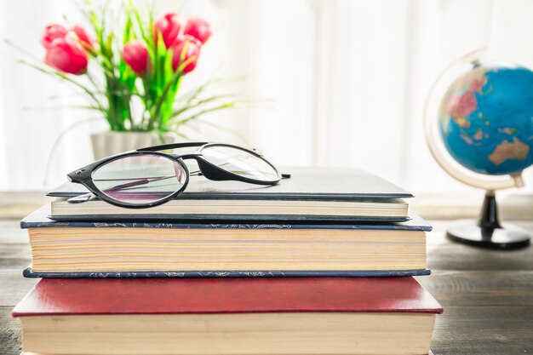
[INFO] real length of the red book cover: 218 millimeters
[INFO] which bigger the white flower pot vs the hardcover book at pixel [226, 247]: The hardcover book
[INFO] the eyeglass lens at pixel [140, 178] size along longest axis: 54 millimeters
